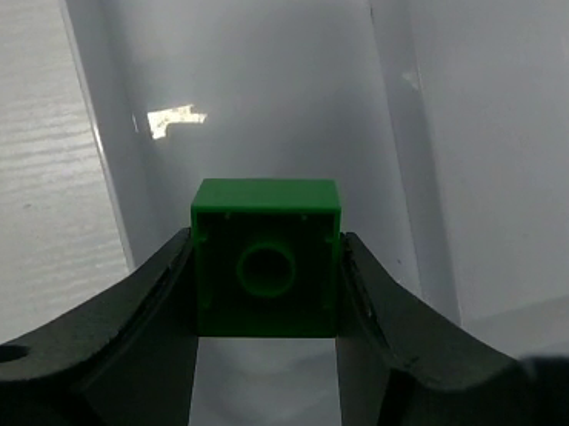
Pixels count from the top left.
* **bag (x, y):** not visible
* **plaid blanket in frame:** no
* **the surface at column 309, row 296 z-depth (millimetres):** 132
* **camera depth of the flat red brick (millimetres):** not found
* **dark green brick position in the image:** column 266, row 260
